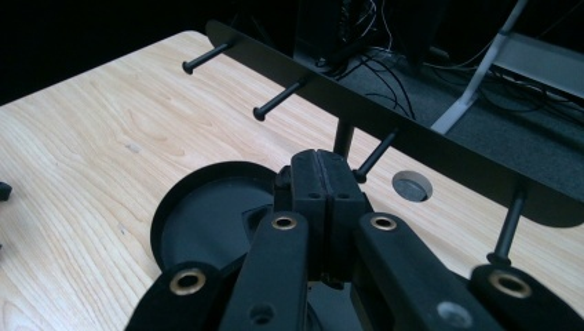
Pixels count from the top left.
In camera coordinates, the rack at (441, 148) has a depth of 154 millimetres.
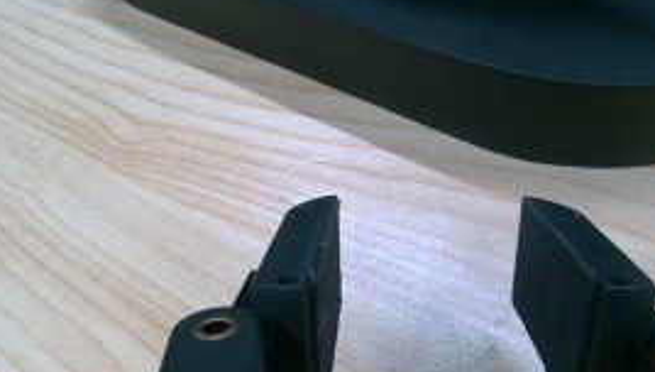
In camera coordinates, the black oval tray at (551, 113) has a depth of 129 millimetres.
